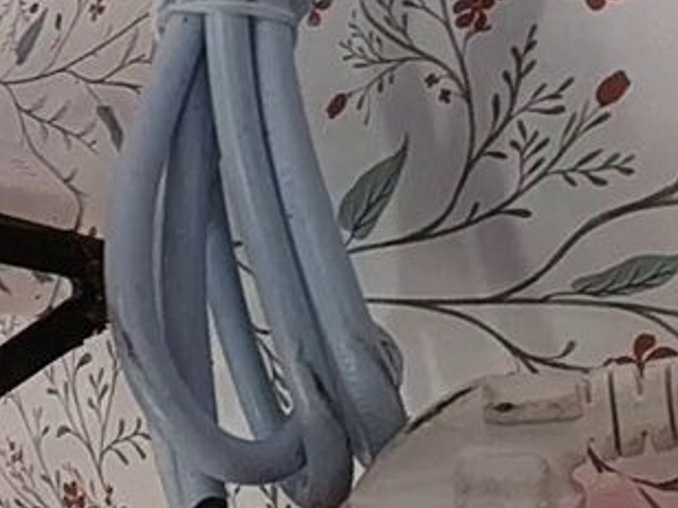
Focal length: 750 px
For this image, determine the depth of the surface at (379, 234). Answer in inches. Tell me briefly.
Estimated at 8.1 in.

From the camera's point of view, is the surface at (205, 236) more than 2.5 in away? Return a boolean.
True

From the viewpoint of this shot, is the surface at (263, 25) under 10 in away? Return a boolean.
True

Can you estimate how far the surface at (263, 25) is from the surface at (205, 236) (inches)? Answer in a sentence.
My estimate is 1.4 in.

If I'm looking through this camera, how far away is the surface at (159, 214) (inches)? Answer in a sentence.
The depth is 4.6 in.

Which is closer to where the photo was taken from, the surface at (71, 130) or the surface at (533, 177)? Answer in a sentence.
That's the surface at (533, 177).

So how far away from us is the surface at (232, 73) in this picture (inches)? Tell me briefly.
4.6 in or so.

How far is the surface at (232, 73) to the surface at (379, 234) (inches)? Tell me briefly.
3.8 in

